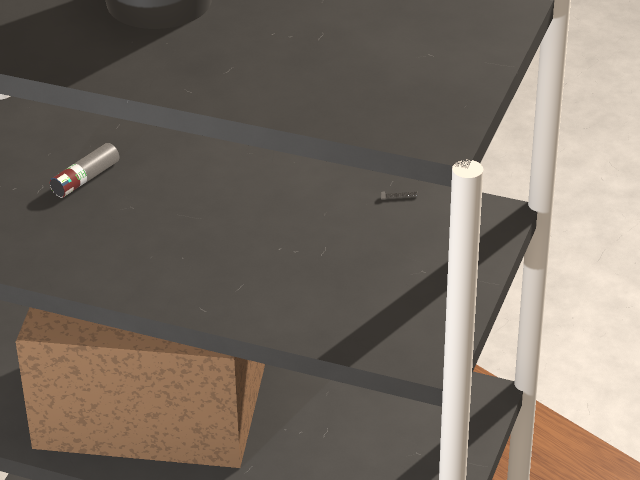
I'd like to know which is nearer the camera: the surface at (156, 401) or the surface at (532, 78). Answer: surface at (156, 401)
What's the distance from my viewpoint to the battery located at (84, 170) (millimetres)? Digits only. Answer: 1164
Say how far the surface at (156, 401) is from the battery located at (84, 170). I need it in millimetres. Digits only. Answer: 155
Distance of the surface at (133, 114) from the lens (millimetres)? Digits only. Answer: 976
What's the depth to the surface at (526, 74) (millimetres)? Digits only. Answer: 3769
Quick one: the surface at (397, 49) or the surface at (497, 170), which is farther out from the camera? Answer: surface at (497, 170)
